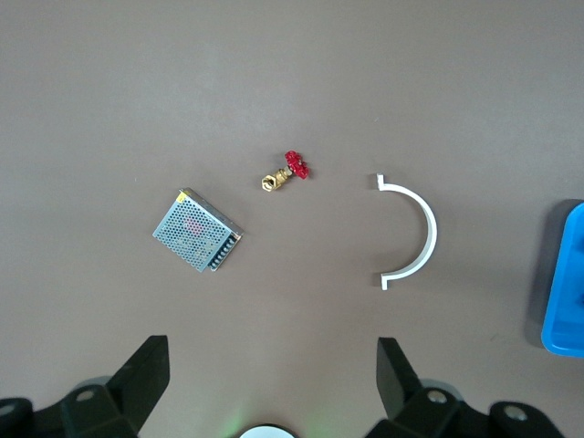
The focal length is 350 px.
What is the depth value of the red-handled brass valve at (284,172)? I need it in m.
Its depth is about 0.581 m.
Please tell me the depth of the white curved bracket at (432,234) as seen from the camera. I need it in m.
Roughly 0.581 m.
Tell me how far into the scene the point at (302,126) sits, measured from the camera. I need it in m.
About 0.591 m from the camera.
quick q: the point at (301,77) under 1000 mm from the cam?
Yes.
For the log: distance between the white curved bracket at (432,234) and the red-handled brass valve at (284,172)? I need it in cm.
roughly 26.3 cm
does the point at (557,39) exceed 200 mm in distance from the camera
Yes.
